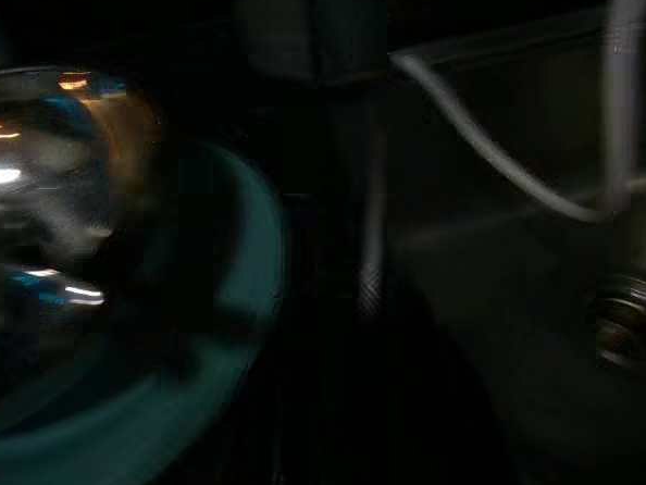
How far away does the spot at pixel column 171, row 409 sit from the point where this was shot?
Around 15.7cm.

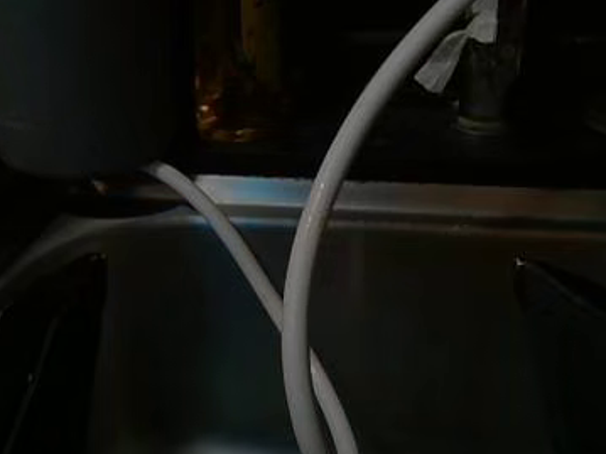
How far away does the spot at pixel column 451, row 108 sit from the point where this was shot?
Around 45.6cm.

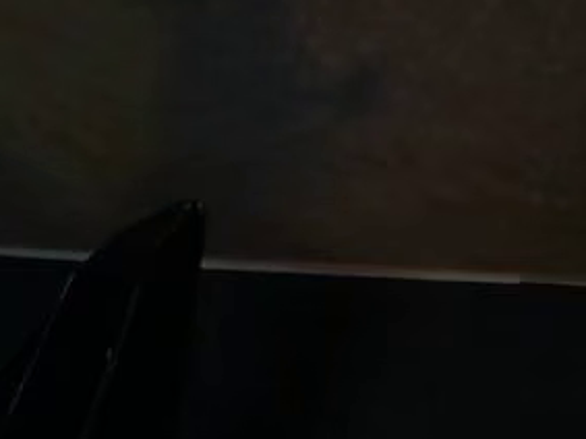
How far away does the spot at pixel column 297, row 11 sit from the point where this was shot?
Around 38.6cm.

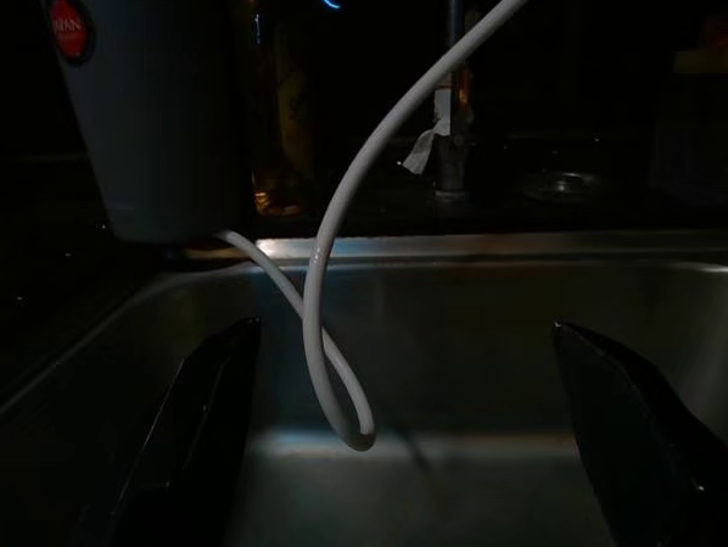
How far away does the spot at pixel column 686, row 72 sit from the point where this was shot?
Around 39.4cm.

